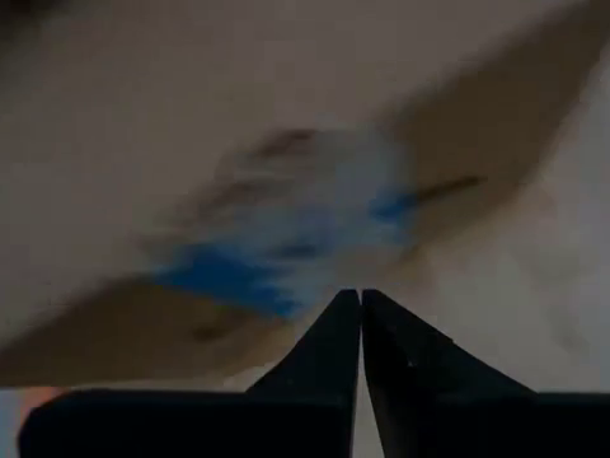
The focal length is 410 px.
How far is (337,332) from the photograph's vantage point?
0.077 m

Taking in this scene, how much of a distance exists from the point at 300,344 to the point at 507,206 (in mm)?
213

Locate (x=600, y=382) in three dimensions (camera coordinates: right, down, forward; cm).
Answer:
(14.8, 7.7, 20.1)

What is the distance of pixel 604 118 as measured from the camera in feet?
0.818

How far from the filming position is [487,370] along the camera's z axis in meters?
0.063

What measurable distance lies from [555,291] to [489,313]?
0.122 feet

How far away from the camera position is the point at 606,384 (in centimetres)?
19.9

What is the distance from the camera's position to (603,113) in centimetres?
25.1

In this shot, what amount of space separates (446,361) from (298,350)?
0.024 meters

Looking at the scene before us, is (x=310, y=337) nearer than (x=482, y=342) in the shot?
Yes

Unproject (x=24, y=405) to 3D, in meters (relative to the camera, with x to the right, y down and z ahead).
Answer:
(-0.182, 0.114, 0.272)

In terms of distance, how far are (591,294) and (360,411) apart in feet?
0.458

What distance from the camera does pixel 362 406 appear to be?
224 millimetres

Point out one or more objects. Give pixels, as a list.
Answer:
- white-and-blue label (278, 229)

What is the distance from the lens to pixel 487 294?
0.754ft

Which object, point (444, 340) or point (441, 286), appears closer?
point (444, 340)

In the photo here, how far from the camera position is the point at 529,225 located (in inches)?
9.36

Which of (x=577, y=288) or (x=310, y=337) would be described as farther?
(x=577, y=288)
